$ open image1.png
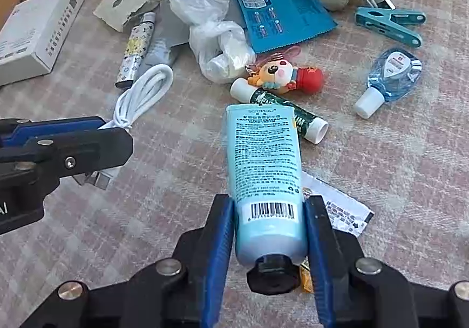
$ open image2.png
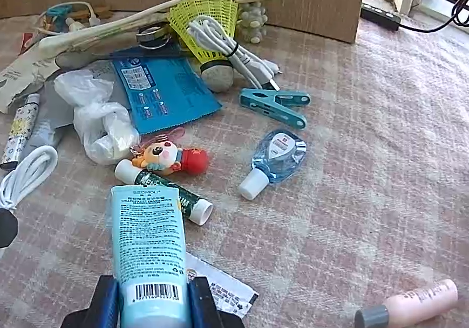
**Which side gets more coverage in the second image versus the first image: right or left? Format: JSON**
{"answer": "right"}

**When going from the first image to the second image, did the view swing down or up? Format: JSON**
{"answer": "up"}

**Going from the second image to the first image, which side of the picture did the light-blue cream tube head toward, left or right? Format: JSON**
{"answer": "right"}

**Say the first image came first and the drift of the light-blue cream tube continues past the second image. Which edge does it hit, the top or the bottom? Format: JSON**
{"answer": "the bottom"}

